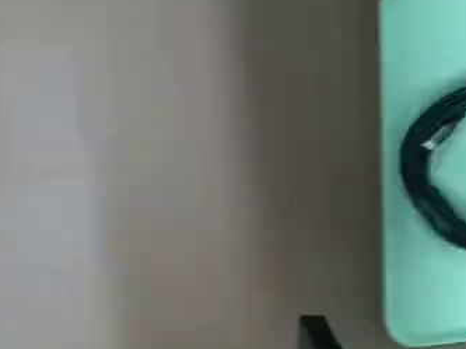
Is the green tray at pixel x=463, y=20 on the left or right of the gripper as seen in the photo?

right

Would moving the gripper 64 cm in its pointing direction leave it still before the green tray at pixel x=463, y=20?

no

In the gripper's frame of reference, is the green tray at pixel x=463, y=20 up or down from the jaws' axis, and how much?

12.2 cm up

